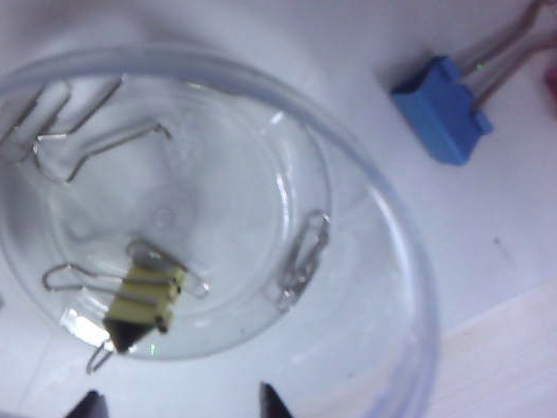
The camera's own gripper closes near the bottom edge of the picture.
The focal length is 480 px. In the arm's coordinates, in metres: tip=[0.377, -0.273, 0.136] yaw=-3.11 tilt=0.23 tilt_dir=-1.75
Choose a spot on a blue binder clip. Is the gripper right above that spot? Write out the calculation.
Blue binder clip: pixel (444, 111)
Spot straight below the gripper: (191, 281)
Offset right in the image ≈ 0.067 m
Offset up in the image ≈ 0.054 m
Image right, in the arm's axes = (cos(yaw), sin(yaw)) = (cos(-3.11), sin(-3.11)) = (-1.000, -0.032)
Image up, in the arm's axes = (-sin(yaw), cos(yaw)) = (0.032, -1.000)
Move = offset right * image right + offset up * image up = 0.067 * (-1.000, -0.032) + 0.054 * (0.032, -1.000) = (-0.065, -0.056) m
Target = tip + move = (0.377, -0.273) + (-0.065, -0.056) = (0.312, -0.329) m
Length of the move = sqrt((-0.065)^2 + (-0.056)^2) = 0.086 m
Lined up (within 0.02 m)? 0.086 >= 0.02, so no
